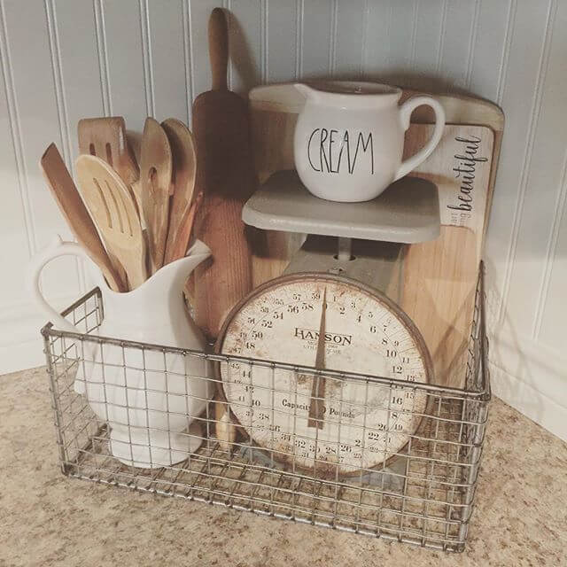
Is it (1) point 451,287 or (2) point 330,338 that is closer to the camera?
(2) point 330,338

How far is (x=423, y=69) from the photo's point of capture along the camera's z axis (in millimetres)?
927

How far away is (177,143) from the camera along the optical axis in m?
0.71

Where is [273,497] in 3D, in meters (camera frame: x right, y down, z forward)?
(-0.01, 0.24, 0.75)

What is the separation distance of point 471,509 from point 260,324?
296 mm

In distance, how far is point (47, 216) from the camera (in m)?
0.94

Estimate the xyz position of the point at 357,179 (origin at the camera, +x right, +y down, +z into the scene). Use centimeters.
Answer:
(8, -12, 74)

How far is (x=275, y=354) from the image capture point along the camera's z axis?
29.8 inches

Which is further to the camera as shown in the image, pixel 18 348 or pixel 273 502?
pixel 18 348

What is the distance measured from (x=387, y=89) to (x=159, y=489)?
0.53 metres

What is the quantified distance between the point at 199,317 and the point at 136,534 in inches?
12.1

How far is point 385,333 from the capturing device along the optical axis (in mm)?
711

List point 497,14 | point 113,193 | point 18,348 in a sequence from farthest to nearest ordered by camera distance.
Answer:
point 18,348
point 497,14
point 113,193

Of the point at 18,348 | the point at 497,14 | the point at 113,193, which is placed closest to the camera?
the point at 113,193

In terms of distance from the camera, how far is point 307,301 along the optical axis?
2.39 feet

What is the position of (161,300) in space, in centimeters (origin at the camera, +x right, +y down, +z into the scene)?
(-14, 2, 74)

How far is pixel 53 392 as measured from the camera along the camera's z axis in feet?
2.49

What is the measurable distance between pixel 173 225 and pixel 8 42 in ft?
1.10

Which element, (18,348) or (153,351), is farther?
(18,348)

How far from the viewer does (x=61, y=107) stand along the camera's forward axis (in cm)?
88

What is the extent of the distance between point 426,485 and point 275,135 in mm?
508

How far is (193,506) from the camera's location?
75 cm

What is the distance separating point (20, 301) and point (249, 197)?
0.37 metres
